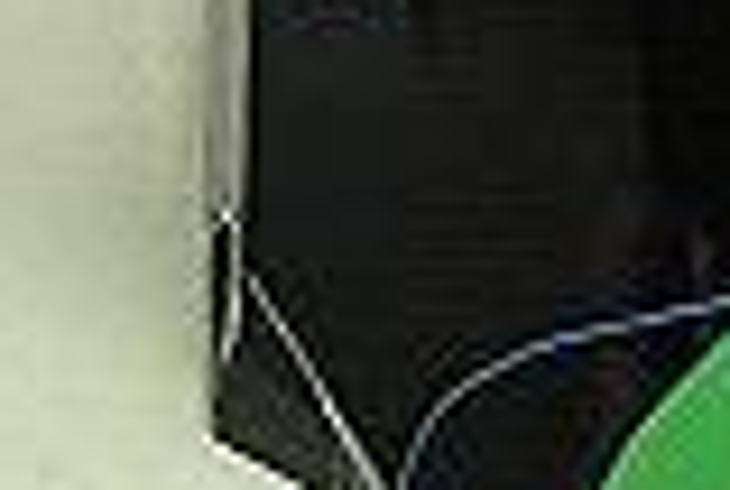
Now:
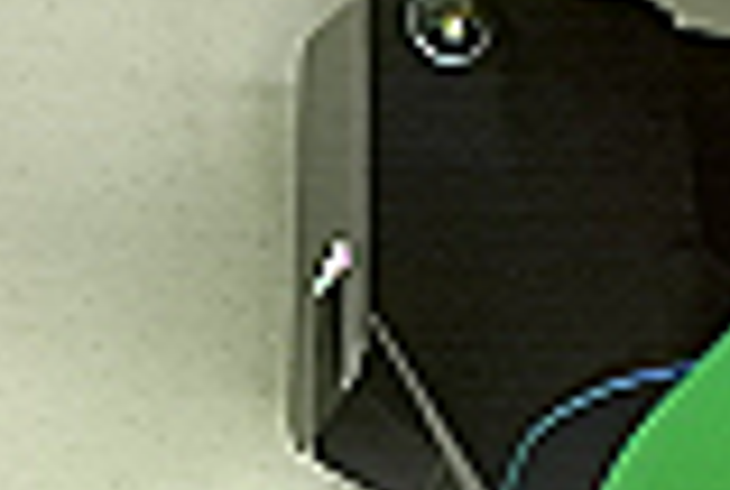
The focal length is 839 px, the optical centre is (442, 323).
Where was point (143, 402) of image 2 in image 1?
[74, 381]
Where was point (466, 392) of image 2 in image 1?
[359, 365]
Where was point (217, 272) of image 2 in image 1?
[151, 239]
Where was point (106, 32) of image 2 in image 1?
out of view
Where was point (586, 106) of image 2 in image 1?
[515, 24]
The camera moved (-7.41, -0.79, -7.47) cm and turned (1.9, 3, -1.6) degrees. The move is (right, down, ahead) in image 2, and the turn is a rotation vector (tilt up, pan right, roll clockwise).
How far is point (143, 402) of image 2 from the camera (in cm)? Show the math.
Match in image 1: (74, 381)
Lens distortion: small
Without the rotation = (74, 381) rotated by (-1.9, -3, 1.6) degrees = (17, 400)
Parallax in x = 17 - 143 = -126 px
Pixels from centre = 17 - 442 = -425 px
Depth = (focal length × move right - pixels from centre × move ahead) / parallax = (839 × (-7.41) - (-425) × (-7.47)) / (-126) = (-6216.99 - 3174.75) / (-126) = -9391.74 / (-126) = 74.5 cm
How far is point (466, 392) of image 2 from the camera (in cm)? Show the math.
Match in image 1: (359, 365)
Lens distortion: small
Without the rotation = (359, 365) rotated by (-1.9, -3, 1.6) degrees = (313, 390)
Parallax in x = 313 - 466 = -153 px
Pixels from centre = 313 - 442 = -129 px
Depth = (focal length × move right - pixels from centre × move ahead) / parallax = (839 × (-7.41) - (-129) × (-7.47)) / (-153) = (-6216.99 - 963.63) / (-153) = -7180.62 / (-153) = 46.9 cm
